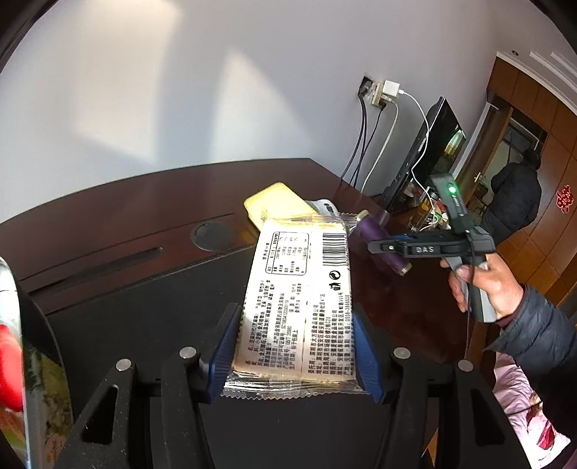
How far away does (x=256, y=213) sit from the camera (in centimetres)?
30.8

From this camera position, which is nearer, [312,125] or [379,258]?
[379,258]

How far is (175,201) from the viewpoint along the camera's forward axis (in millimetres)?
331

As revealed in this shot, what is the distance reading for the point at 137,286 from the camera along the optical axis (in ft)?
0.66

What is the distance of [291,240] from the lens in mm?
142

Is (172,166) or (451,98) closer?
(172,166)

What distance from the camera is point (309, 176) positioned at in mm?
544

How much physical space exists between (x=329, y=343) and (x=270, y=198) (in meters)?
0.25

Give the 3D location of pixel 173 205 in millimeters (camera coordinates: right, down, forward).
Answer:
(-177, -46, 321)

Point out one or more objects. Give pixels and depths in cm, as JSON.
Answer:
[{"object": "desk", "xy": [142, 200], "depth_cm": 31.1}, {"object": "flat snack packet", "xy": [302, 290], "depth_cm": 11.8}]

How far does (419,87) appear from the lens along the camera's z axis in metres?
0.75

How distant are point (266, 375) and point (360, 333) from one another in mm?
46

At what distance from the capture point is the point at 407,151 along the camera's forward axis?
3.450 feet

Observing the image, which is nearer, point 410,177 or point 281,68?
point 281,68

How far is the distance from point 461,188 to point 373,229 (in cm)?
324.5

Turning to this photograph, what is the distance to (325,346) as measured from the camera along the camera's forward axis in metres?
0.10

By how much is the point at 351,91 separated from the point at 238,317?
694 millimetres

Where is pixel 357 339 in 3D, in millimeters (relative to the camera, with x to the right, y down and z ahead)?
(31, 47, 93)
